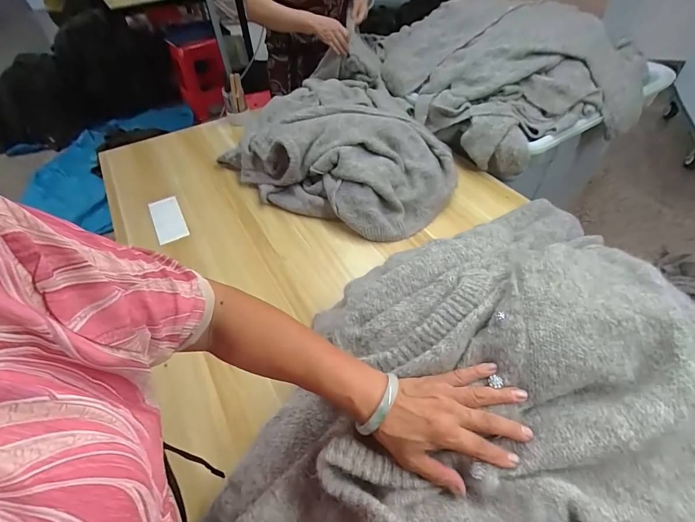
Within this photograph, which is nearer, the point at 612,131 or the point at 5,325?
the point at 5,325

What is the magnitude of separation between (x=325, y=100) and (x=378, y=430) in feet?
2.839

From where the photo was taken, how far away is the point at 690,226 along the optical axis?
1784 millimetres

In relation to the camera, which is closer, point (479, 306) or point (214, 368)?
point (479, 306)

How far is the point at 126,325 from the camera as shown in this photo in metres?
0.244

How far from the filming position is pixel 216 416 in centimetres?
61.3

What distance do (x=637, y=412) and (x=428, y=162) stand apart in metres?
0.724

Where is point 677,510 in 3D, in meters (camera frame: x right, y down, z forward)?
(0.296, 0.223, 0.307)

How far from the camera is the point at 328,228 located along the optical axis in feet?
2.903

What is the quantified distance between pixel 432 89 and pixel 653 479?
1.055 meters

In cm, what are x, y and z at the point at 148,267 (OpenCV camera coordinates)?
(-16.7, 0.6, 28.7)

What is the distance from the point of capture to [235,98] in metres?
1.100

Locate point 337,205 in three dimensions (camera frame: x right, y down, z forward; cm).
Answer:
(-2.4, -13.5, 84.1)

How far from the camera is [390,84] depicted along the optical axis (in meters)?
1.217

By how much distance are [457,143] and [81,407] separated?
1.049 m

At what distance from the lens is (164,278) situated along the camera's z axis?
30.0cm

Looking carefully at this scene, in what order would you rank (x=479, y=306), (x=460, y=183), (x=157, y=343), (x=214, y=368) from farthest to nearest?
(x=460, y=183), (x=214, y=368), (x=479, y=306), (x=157, y=343)

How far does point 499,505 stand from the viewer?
33.1cm

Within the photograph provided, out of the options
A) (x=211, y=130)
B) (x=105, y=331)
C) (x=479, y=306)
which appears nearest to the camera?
(x=105, y=331)

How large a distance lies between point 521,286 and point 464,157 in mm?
741

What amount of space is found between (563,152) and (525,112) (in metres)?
0.259

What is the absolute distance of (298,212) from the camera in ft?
2.986

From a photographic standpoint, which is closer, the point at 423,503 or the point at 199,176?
the point at 423,503
